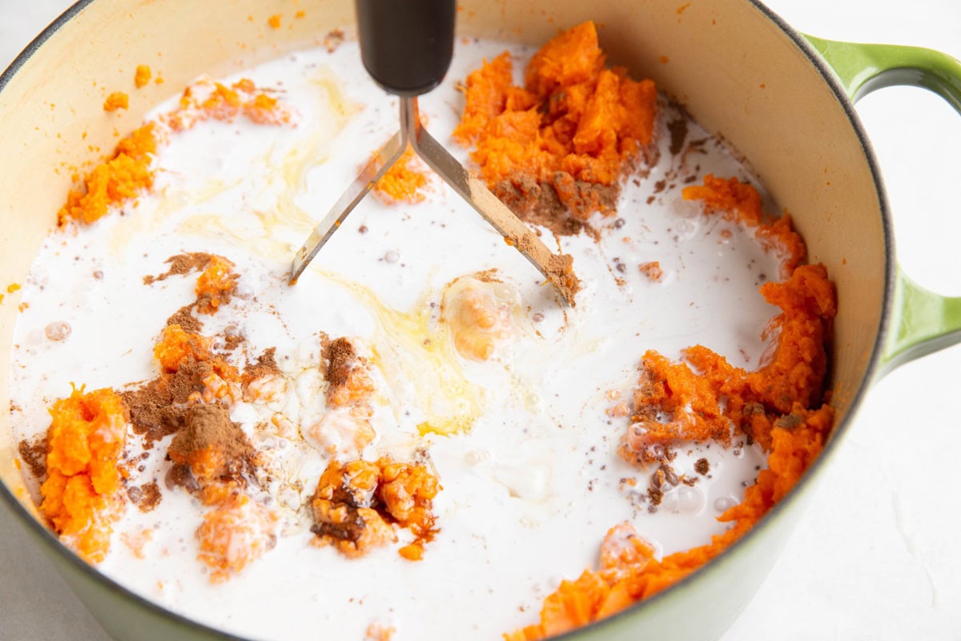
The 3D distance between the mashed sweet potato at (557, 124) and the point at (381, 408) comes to 109 millimeters.
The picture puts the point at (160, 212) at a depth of 469 millimeters.
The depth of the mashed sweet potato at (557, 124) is 479 millimeters.
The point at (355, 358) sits 440 millimeters from the camera.
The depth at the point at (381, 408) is 434 millimeters.
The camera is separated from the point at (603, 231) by 466 millimeters.
